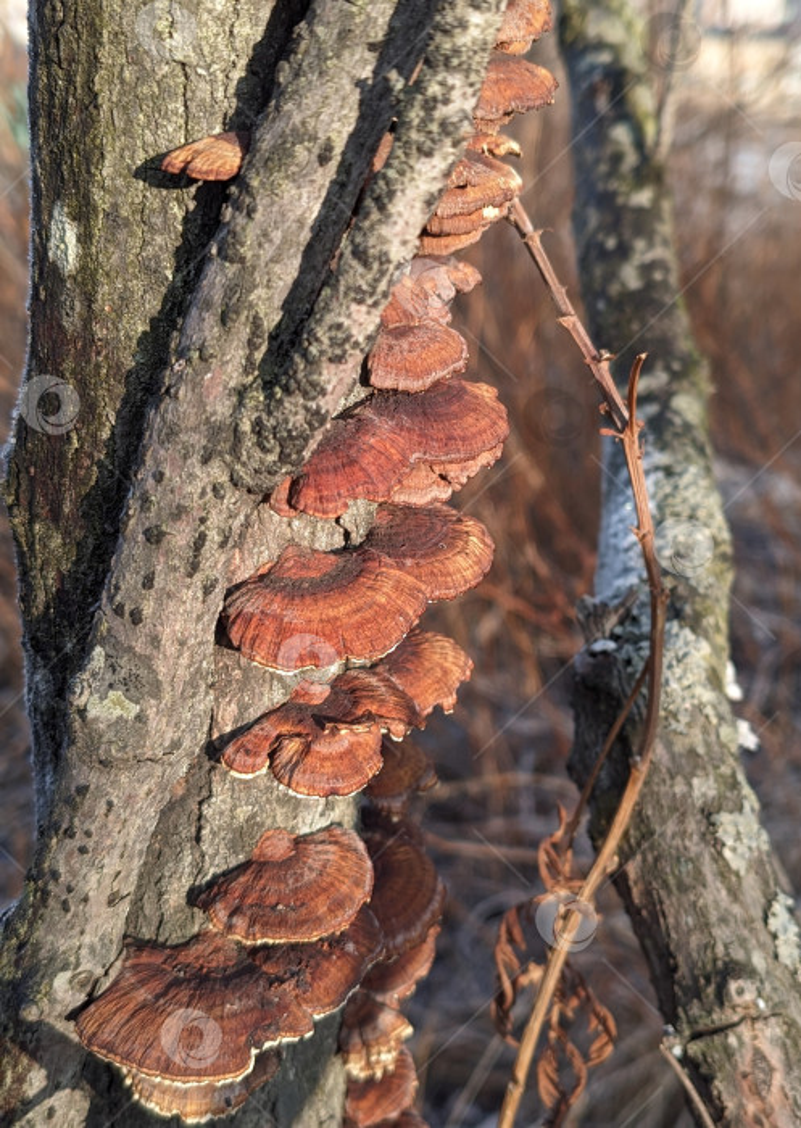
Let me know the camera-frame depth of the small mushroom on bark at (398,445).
0.292 m, roughly.
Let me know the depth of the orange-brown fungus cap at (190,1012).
0.280 m, roughly.
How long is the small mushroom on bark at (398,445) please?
Around 0.052 m, longest side.
